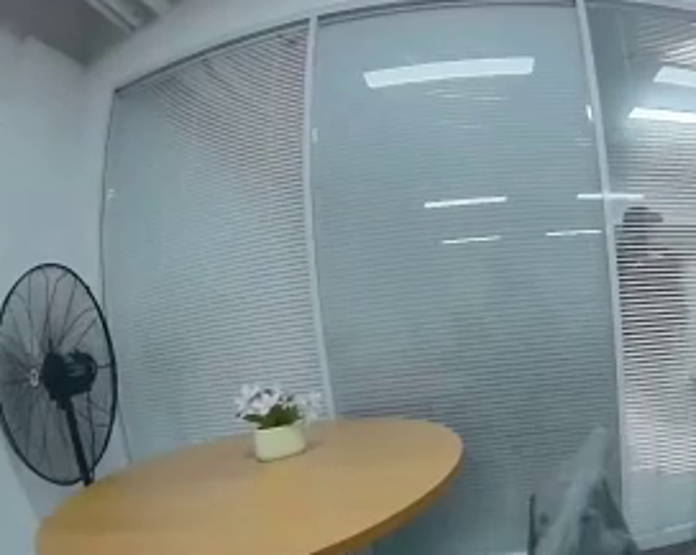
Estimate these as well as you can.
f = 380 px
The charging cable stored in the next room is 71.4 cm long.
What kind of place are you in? An office or meeting room
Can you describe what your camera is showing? A wooden table with a potted plant with white flowers on it stands in front of glass panels with blinds, with a black fan to the left.
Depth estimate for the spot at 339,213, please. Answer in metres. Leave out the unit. 1.54
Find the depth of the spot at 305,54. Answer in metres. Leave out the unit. 1.71
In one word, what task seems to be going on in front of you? Unclear
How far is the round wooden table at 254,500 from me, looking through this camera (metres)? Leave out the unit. 0.69
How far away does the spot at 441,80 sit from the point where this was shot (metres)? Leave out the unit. 1.50
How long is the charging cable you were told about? 71.4 cm
